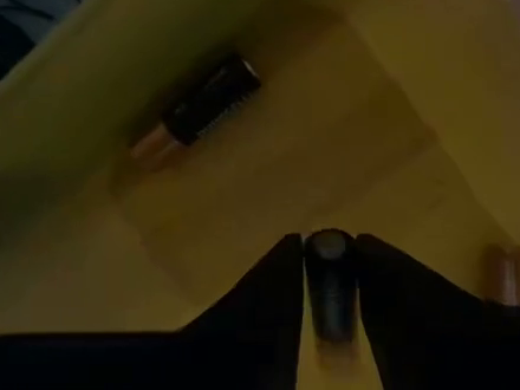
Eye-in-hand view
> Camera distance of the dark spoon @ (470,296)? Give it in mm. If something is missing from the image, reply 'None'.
None
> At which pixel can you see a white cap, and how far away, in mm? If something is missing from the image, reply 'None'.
None
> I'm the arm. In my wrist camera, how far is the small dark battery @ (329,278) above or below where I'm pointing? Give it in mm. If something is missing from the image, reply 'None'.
4 mm down
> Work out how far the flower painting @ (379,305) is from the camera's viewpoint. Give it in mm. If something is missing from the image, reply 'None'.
None
